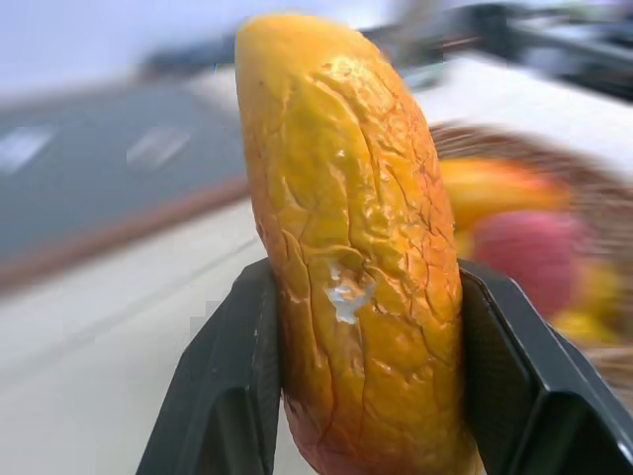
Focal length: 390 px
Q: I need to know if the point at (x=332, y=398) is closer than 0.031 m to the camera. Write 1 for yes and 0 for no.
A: 0
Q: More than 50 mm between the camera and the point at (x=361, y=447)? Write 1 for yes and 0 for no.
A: 1
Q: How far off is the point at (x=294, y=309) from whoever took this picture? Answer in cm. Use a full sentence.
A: In this image, the depth of the point at (x=294, y=309) is roughly 7.1 cm.
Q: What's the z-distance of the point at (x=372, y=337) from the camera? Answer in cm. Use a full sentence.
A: From the lens, the point at (x=372, y=337) is about 6.6 cm away.
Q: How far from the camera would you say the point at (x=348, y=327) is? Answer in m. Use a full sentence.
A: From the viewpoint of this photo, the point at (x=348, y=327) is 0.066 m away.
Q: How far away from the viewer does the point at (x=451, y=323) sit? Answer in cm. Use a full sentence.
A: The camera sees the point at (x=451, y=323) at a depth of 7.0 cm.
